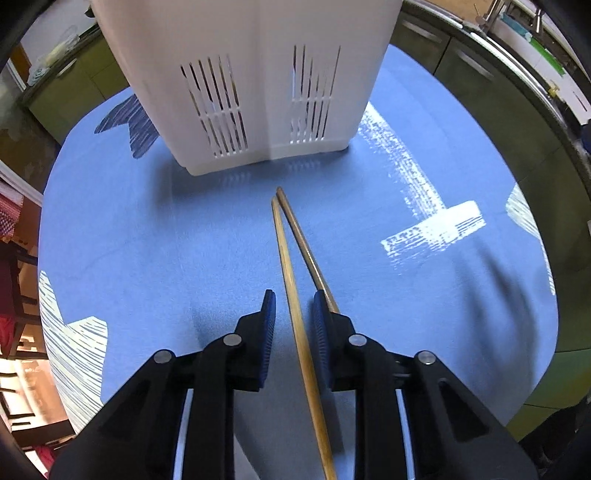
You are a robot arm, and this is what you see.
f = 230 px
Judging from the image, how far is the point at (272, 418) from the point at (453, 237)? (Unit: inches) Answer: 7.4 inches
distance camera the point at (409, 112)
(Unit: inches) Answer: 7.8 inches
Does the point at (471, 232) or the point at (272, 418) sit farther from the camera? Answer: the point at (471, 232)
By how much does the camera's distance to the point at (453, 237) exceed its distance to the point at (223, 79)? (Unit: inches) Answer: 2.6 inches
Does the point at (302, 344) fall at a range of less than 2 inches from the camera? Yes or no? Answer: no
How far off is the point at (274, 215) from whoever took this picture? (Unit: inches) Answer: 6.0 inches
